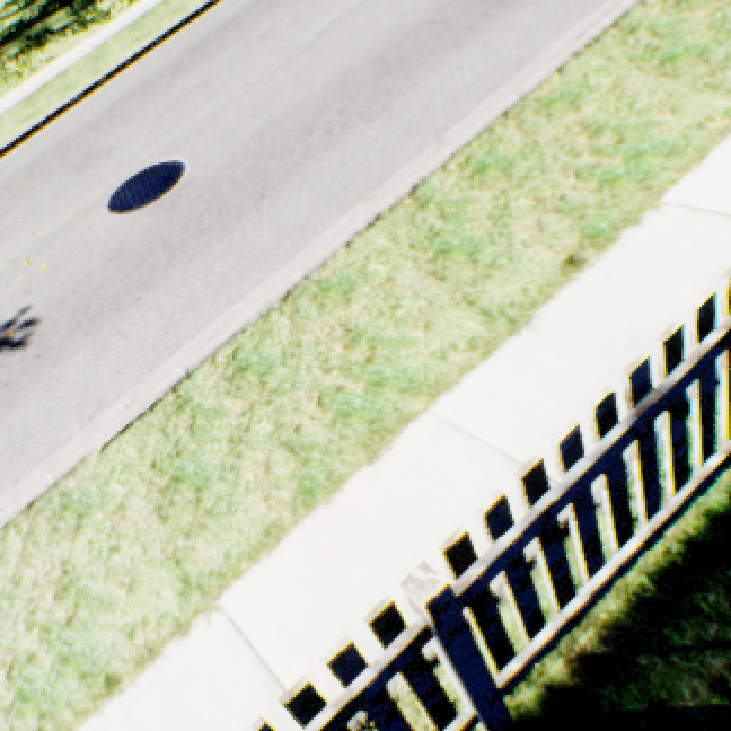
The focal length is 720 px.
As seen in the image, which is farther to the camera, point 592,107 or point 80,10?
point 80,10

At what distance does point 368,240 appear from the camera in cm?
625

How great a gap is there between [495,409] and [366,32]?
711 cm

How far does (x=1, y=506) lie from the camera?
5462mm

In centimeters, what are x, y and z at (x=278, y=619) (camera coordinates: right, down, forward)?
(-50, 141, 393)

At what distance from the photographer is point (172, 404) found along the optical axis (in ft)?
18.1

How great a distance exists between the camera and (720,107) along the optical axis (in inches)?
236

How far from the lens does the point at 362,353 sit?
527cm

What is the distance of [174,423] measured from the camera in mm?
5353

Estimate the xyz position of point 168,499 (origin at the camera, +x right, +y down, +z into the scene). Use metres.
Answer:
(-1.38, 0.93, 4.80)

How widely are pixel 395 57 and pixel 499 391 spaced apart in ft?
19.0

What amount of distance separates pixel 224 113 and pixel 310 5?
3.08 metres

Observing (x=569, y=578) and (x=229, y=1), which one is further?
(x=229, y=1)

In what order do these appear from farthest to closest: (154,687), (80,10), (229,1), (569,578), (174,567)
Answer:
1. (80,10)
2. (229,1)
3. (174,567)
4. (154,687)
5. (569,578)

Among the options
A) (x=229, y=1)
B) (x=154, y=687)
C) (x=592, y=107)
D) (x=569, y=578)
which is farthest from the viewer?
(x=229, y=1)

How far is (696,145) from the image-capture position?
575 centimetres

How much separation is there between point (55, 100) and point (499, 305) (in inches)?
442

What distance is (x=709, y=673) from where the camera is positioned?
333 cm

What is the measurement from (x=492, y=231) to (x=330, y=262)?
1.32 meters

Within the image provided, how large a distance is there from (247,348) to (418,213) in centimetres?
187

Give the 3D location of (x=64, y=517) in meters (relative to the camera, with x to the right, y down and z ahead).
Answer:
(-2.22, 1.12, 4.98)

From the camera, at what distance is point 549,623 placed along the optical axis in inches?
132

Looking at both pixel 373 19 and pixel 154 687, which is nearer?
pixel 154 687
